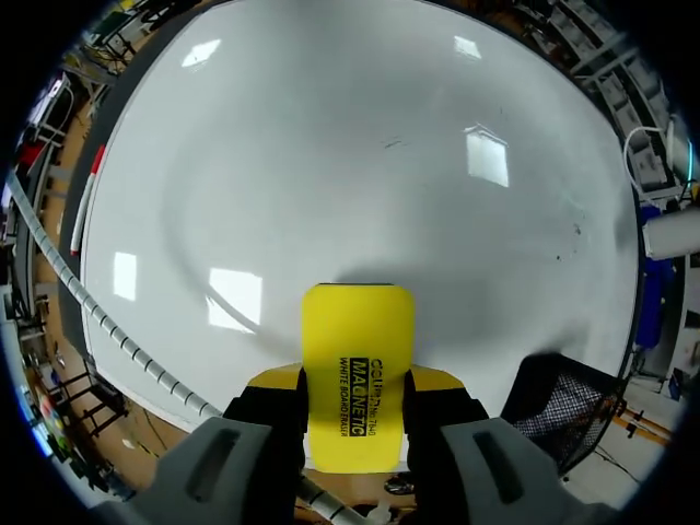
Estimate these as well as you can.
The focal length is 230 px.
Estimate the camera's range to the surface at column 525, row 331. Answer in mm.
155 millimetres
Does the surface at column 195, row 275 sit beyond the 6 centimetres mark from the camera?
Yep
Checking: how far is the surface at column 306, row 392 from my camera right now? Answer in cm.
8.7 centimetres
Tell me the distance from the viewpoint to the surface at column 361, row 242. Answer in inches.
5.7 inches
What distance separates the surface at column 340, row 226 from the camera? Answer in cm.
14.4 centimetres
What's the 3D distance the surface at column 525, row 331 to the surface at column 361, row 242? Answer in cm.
16.0 centimetres
